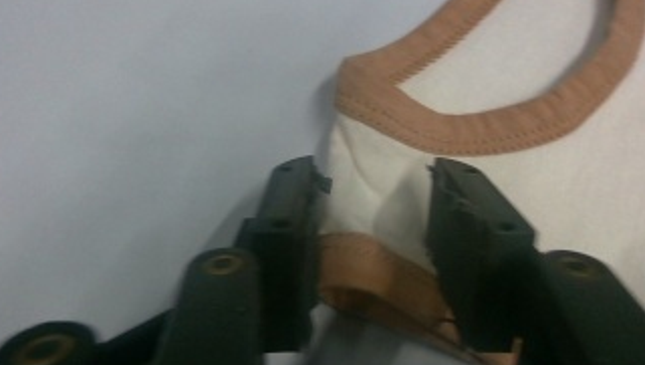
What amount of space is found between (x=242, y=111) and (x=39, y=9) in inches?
2.72

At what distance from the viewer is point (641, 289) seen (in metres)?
0.10

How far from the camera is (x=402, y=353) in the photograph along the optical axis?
0.10 metres

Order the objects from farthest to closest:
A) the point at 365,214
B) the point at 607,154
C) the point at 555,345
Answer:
the point at 607,154, the point at 365,214, the point at 555,345

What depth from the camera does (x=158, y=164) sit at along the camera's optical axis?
11.3 cm

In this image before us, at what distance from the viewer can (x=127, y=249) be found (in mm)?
106

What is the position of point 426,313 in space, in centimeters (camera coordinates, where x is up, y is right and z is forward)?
(-2.9, 2.3, 9.6)

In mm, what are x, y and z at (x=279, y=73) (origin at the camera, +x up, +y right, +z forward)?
(30, -12, 122)

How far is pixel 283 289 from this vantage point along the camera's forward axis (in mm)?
74

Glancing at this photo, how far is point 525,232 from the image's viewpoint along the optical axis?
6.9 cm

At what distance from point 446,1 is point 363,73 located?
1.50 inches

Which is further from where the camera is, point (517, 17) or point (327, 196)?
point (517, 17)

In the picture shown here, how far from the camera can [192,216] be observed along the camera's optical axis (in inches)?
4.26

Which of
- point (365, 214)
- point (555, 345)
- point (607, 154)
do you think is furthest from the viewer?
point (607, 154)

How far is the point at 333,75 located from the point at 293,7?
26mm

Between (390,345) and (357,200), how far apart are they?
0.113 ft

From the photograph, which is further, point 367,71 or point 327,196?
point 367,71

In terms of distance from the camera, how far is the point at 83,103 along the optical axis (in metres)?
0.12

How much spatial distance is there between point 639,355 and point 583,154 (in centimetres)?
7.7

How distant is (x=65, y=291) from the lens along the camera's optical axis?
0.10 metres

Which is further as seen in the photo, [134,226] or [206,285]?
[134,226]

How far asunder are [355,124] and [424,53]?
0.03 m

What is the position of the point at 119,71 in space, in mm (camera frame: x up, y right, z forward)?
(31, -56, 121)
